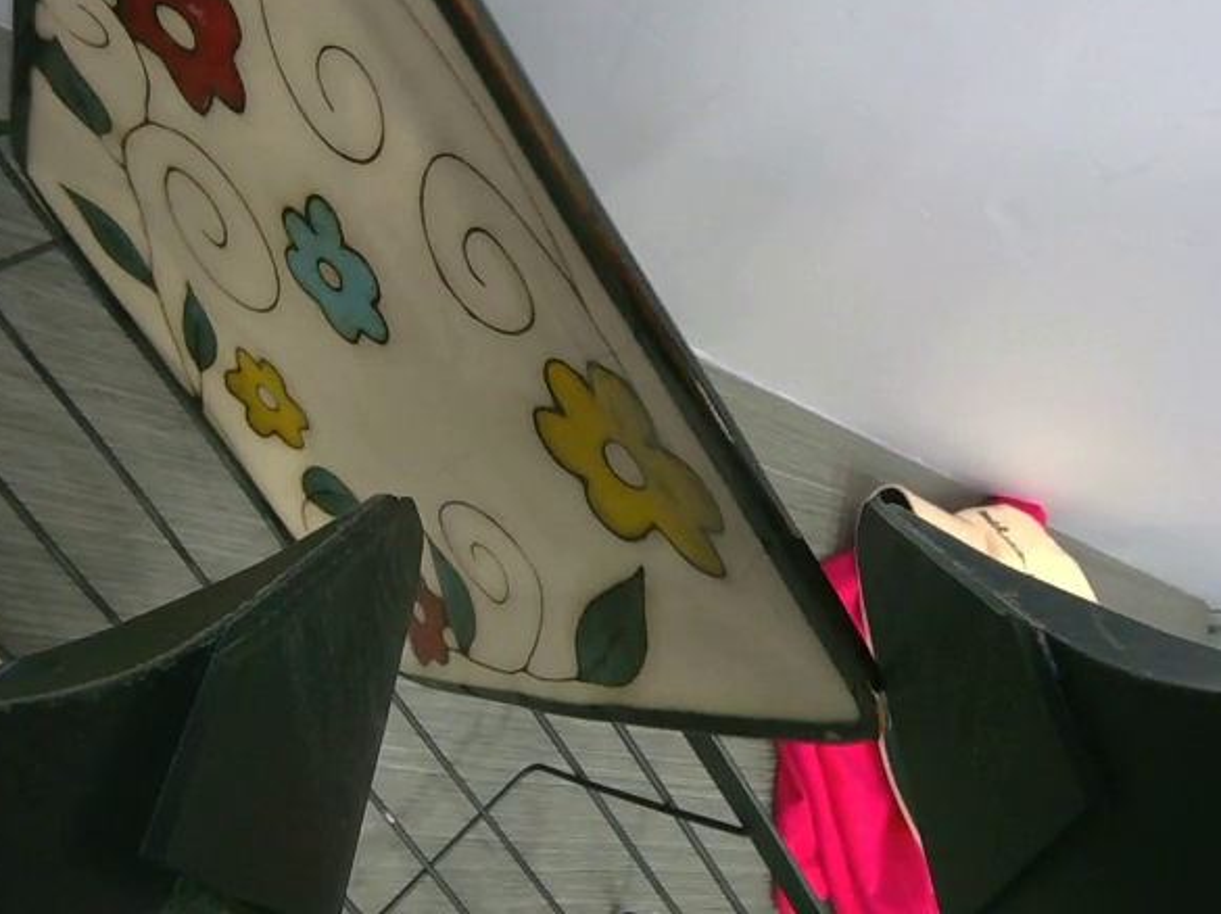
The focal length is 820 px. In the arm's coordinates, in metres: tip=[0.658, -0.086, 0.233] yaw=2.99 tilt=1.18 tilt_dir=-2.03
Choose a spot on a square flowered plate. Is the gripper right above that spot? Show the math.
Square flowered plate: at (289, 140)
Where the gripper would land: (637, 518)
Offset right in the picture ≈ -0.056 m
Offset up in the picture ≈ 0.076 m
Picture right, in the arm's axes = (cos(yaw), sin(yaw)) = (cos(2.99), sin(2.99)) = (-0.989, 0.151)
Picture up, in the arm's axes = (-sin(yaw), cos(yaw)) = (-0.151, -0.989)
Move = offset right * picture right + offset up * picture up = -0.056 * (-0.989, 0.151) + 0.076 * (-0.151, -0.989) = (0.044, -0.084) m
Target = tip + move = (0.658, -0.086) + (0.044, -0.084) = (0.702, -0.170) m
Length of the move = sqrt(0.044^2 + (-0.084)^2) = 0.095 m
Lined up (within 0.02 m)? 0.095 >= 0.02, so no
